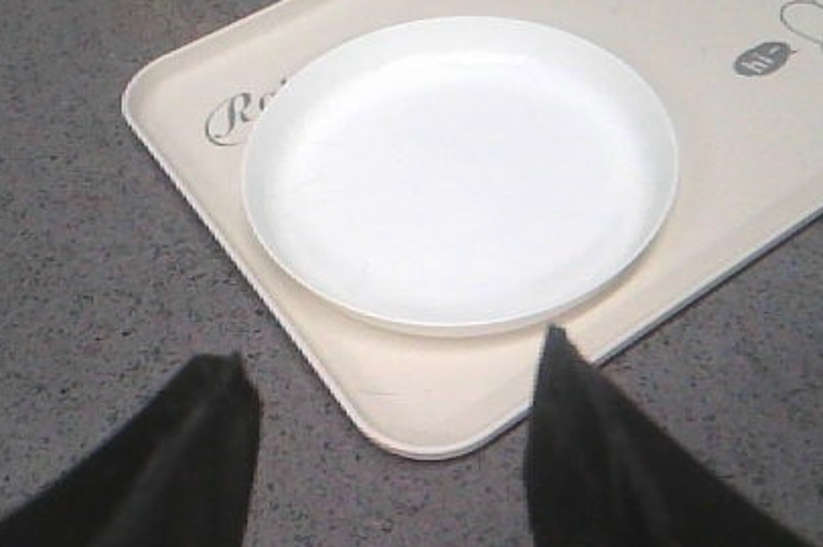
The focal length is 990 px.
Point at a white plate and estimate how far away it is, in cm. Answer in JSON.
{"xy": [457, 173], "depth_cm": 43.3}
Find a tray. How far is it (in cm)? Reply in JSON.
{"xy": [807, 41], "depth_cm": 47.5}
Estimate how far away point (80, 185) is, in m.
0.461
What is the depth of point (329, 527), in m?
0.335
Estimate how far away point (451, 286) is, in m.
0.391
